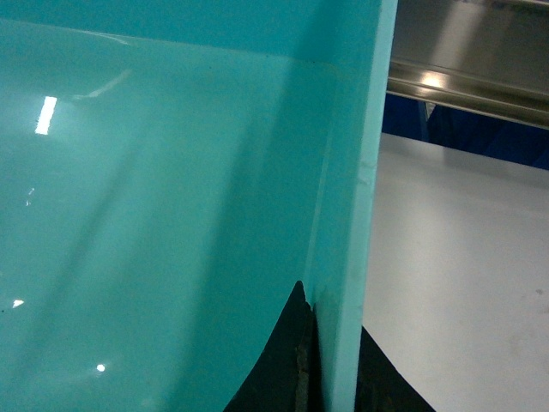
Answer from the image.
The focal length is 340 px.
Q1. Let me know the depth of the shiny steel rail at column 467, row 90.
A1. 316 millimeters

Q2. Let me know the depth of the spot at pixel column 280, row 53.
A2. 189 millimeters

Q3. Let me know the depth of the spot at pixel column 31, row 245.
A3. 166 millimeters

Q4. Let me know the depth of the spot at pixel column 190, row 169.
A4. 176 millimeters

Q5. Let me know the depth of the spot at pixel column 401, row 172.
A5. 387 millimeters

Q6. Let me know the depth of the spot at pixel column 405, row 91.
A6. 327 millimeters

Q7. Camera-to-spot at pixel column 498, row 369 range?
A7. 283 millimeters

